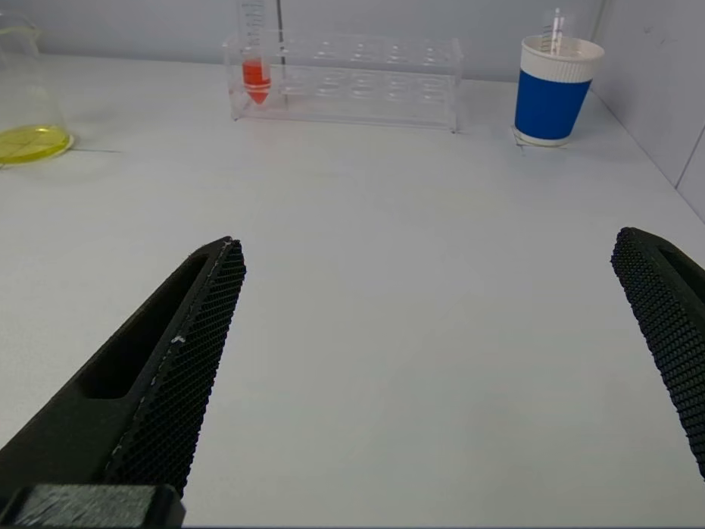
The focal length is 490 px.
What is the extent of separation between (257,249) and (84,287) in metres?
0.11

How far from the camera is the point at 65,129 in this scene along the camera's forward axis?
18.59 inches

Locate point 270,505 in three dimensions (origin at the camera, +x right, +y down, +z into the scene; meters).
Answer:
(-0.034, 0.102, 0.211)

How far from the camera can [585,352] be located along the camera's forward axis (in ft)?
0.91

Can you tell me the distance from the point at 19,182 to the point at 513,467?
0.43 m

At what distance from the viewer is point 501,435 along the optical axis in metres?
0.23

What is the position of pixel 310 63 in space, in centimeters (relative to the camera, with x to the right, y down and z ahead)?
(-5.5, -27.0, 66.9)

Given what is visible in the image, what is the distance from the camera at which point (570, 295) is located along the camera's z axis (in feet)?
1.03

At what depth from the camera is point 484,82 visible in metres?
0.64

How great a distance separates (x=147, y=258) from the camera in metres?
0.34

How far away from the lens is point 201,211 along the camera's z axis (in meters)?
0.39

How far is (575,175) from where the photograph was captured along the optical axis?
1.457 ft

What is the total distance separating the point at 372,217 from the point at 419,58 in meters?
0.37

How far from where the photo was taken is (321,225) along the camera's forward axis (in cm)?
37.5

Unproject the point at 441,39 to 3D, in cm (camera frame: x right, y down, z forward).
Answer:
(11.7, -29.4, 63.9)

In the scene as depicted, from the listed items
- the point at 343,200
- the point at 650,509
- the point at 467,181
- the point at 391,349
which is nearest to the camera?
the point at 650,509

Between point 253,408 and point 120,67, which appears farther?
point 120,67

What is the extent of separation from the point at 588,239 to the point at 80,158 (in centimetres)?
43.6

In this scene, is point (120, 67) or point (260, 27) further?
point (120, 67)

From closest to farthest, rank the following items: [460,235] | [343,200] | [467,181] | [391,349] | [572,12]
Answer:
[391,349] < [460,235] < [343,200] < [467,181] < [572,12]

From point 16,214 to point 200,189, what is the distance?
5.16 inches

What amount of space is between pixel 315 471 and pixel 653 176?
0.42 meters

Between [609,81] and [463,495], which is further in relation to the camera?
[609,81]
